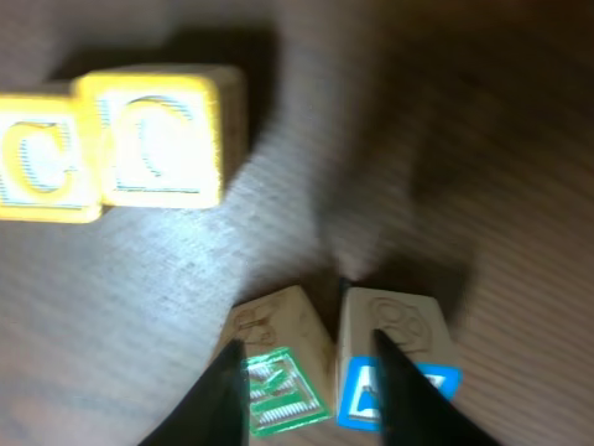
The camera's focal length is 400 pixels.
**Question:** what's the real distance pixel (x=95, y=40) to pixel (x=394, y=143)
Options: 16 cm | 9 cm
**Answer:** 9 cm

**Question:** How far away from the viewer does pixel (x=113, y=380) sit?
Options: 10 cm | 27 cm | 16 cm | 6 cm
**Answer:** 16 cm

**Question:** Quick check: how far is pixel (x=113, y=380) from pixel (x=394, y=247)?
Options: 18 cm | 12 cm
**Answer:** 12 cm

**Question:** which one is more distant pixel (x=156, y=149) or pixel (x=443, y=295)
Options: pixel (x=443, y=295) | pixel (x=156, y=149)
**Answer:** pixel (x=443, y=295)

**Question:** depth from camera for pixel (x=394, y=143)
Options: 40 cm | 26 cm | 11 cm | 17 cm
**Answer:** 11 cm

